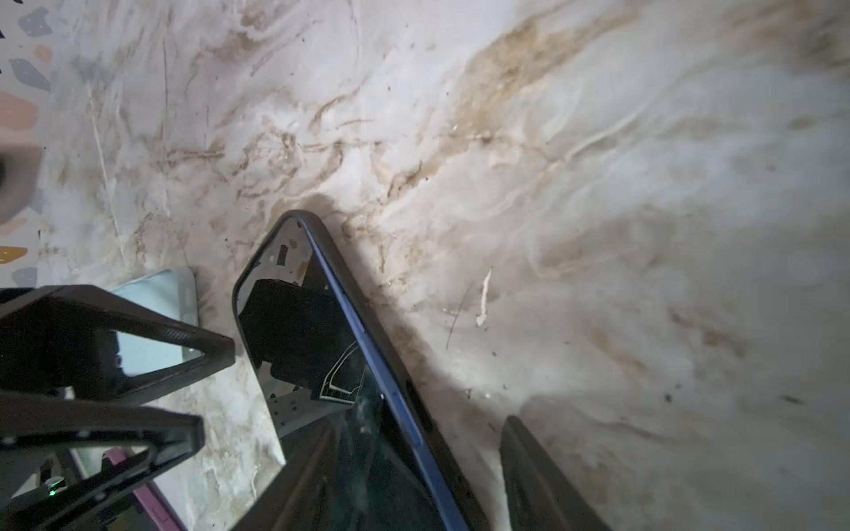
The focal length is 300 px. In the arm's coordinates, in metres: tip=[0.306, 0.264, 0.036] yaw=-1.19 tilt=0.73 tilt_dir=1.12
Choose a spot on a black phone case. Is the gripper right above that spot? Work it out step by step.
Black phone case: pixel (461, 491)
Where the gripper would land: (432, 419)
Offset right in the image ~ 0.009 m
Offset up in the image ~ -0.021 m
Image right, in the arm's axes = (cos(yaw), sin(yaw)) = (cos(-1.19), sin(-1.19)) = (0.372, -0.928)
Image up, in the arm's axes = (-sin(yaw), cos(yaw)) = (0.928, 0.372)
Move = offset right * image right + offset up * image up = 0.009 * (0.372, -0.928) + (-0.021) * (0.928, 0.372) = (-0.016, -0.016) m
Goal = tip + move = (0.306, 0.264) + (-0.016, -0.016) = (0.290, 0.248) m
Length of the move = sqrt((-0.016)**2 + (-0.016)**2) = 0.023 m
Lined up (within 0.02 m)? 0.023 >= 0.02, so no
